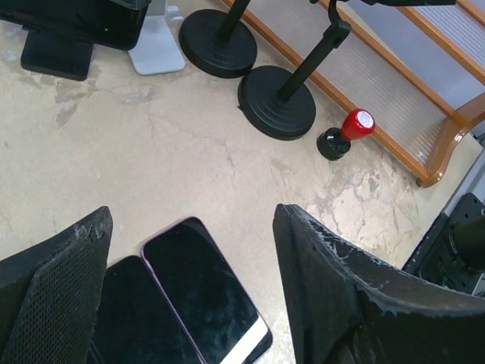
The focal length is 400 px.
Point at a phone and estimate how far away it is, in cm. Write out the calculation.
Pixel: (217, 312)
Endpoints: (176, 316), (237, 279)
Size in the image = √((237 − 176)² + (316 − 279)²) = 71 px
True size ≈ 6.8 cm
Distance from the camera = focal length × true size / size in the image = 400 × 6.8 / 71 = 38.3 cm
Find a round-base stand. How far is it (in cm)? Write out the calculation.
Pixel: (282, 118)
Endpoints: (248, 74), (306, 133)
Size in the image = √((306 − 248)² + (133 − 74)²) = 83 px
True size ≈ 10.9 cm
Distance from the camera = focal length × true size / size in the image = 400 × 10.9 / 83 = 52.5 cm
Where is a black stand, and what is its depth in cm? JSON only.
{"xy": [217, 41], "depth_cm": 52.7}
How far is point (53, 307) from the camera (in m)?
0.09
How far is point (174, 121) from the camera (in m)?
0.46
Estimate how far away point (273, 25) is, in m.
0.61
